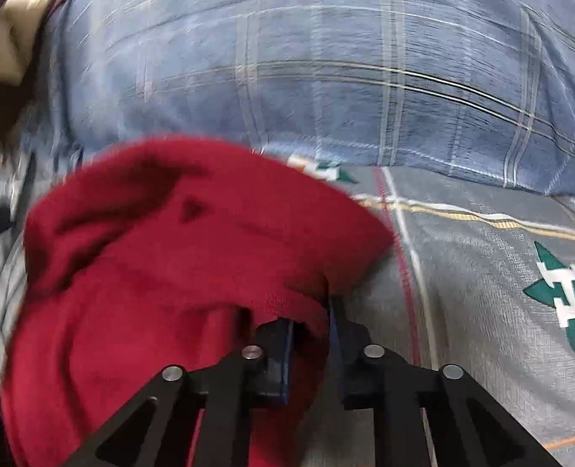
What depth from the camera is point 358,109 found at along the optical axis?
238mm

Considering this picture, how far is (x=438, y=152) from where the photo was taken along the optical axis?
235 millimetres

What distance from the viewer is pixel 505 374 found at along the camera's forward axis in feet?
0.30

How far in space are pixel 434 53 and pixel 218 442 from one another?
0.30 m

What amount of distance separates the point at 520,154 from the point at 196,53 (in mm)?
394

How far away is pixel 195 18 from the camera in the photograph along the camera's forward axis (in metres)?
0.22

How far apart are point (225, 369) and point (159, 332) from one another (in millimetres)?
78

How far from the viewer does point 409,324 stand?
134 millimetres

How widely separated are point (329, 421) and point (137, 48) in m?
0.44

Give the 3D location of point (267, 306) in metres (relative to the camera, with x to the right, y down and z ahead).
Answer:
(-0.008, 0.029, 0.100)

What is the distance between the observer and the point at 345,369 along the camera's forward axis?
7.1 cm

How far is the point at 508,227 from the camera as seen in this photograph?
0.545 feet

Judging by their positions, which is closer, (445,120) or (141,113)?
(445,120)

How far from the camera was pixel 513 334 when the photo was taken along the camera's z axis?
106 mm

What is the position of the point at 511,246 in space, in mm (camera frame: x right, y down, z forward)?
(179, 12, 151)

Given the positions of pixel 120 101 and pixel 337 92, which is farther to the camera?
pixel 120 101

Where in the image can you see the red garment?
[155, 266]

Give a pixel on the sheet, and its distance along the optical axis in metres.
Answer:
(494, 304), 0.125 metres

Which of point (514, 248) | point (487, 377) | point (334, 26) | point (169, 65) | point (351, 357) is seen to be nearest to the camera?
point (351, 357)
